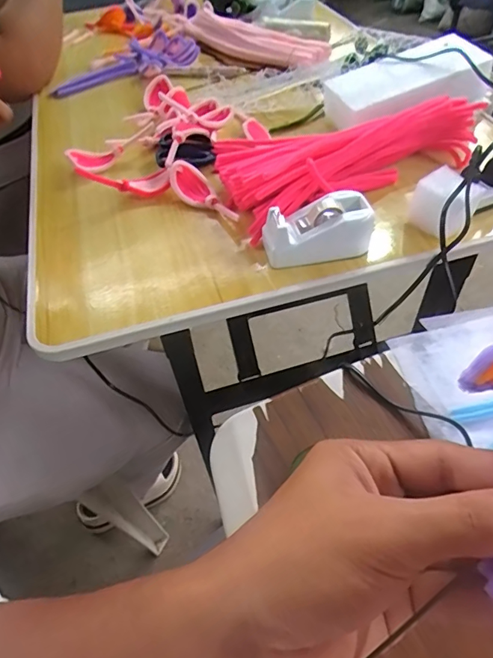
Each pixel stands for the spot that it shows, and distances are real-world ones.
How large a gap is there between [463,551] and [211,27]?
0.890m

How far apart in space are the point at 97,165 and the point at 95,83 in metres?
0.249

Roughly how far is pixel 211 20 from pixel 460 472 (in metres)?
0.859

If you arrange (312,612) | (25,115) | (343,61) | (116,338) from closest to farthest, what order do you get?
1. (312,612)
2. (116,338)
3. (343,61)
4. (25,115)

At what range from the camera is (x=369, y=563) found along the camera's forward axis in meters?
0.152

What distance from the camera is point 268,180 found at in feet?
1.463

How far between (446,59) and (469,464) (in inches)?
22.01

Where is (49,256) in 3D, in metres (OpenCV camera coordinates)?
(-0.207, -0.076, 0.480)

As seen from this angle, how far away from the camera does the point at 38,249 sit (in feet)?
1.567

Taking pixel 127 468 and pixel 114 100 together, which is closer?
pixel 114 100

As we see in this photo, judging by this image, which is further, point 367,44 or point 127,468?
point 127,468

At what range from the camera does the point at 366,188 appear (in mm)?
512

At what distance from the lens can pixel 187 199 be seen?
50.1cm

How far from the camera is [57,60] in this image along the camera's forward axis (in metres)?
0.757

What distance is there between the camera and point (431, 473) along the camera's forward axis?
189 millimetres

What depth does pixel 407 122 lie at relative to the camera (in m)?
0.504

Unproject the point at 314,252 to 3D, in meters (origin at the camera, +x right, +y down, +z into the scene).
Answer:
(0.065, -0.072, 0.433)

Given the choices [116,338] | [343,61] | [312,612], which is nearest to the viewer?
[312,612]

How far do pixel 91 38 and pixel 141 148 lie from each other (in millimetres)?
424

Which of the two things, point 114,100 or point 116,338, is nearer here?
point 116,338

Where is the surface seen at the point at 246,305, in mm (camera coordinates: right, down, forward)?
(0, -21, 415)

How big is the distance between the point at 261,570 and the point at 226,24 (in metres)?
0.867

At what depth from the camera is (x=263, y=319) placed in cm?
127.7
